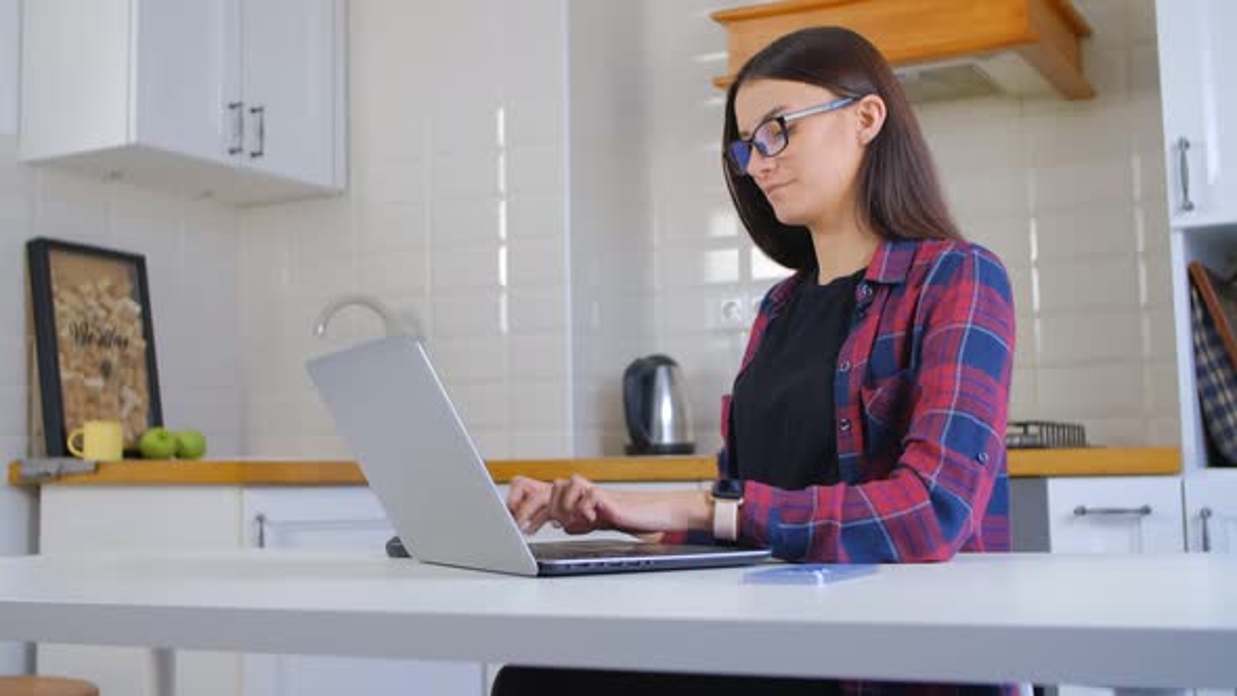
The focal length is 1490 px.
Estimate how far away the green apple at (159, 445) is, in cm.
328.9
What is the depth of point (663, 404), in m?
3.359
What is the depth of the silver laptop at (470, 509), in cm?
124.6
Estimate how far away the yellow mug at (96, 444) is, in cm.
317.4
